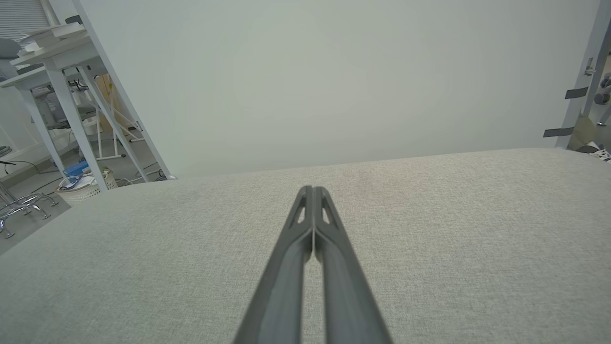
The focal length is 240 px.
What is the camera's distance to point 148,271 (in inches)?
11.20

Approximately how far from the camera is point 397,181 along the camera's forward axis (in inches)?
13.94

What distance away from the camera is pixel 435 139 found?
1.998ft

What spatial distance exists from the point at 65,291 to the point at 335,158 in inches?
23.70

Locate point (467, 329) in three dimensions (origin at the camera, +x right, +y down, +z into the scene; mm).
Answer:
(124, 121, 172)

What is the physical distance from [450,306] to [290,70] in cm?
55.9

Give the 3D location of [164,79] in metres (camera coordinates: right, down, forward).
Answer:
(-0.403, -0.262, 0.665)

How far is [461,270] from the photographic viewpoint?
21.2cm

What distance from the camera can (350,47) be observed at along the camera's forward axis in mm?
534

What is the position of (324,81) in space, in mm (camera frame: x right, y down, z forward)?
(50, -221, 584)

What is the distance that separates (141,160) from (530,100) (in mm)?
2324

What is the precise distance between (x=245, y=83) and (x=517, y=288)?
0.65 meters

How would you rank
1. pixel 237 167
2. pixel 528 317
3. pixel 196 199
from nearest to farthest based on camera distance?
pixel 528 317, pixel 196 199, pixel 237 167

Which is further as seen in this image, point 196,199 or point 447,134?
point 447,134

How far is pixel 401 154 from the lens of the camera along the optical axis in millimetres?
648

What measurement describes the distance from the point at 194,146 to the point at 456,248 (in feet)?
2.53

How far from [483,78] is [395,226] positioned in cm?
47.2

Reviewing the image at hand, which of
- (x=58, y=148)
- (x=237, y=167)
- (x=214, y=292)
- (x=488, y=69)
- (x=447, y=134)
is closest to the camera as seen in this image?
(x=214, y=292)

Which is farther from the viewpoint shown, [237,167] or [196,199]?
[237,167]

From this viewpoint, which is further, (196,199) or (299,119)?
(299,119)

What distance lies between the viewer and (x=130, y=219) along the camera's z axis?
40.5 cm

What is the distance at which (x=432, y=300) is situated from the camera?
0.641ft

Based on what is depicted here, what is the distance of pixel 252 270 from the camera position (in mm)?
256
